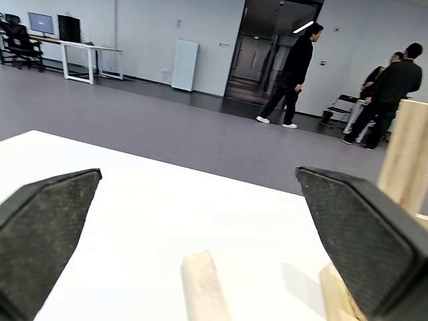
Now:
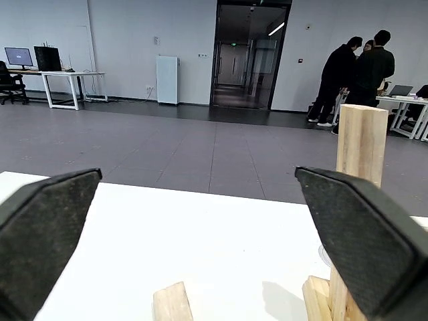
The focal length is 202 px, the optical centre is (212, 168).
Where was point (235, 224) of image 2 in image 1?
[254, 209]
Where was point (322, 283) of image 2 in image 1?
hidden
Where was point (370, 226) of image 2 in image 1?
on the gripper
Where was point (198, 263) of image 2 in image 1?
[220, 238]
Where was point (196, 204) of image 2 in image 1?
[217, 185]
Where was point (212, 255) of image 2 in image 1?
[233, 233]
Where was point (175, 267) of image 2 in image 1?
[199, 238]
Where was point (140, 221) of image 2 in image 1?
[165, 193]
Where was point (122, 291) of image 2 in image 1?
[151, 252]
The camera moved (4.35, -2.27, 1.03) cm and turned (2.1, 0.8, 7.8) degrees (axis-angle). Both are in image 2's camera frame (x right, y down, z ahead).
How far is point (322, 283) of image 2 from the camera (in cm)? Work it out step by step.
Match in image 1: hidden, so can't triangulate
Estimated depth ≈ 24.3 cm
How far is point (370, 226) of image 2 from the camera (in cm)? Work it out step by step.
Match in image 1: it moves with the camera, so can't triangulate
Estimated depth ≈ 6.4 cm
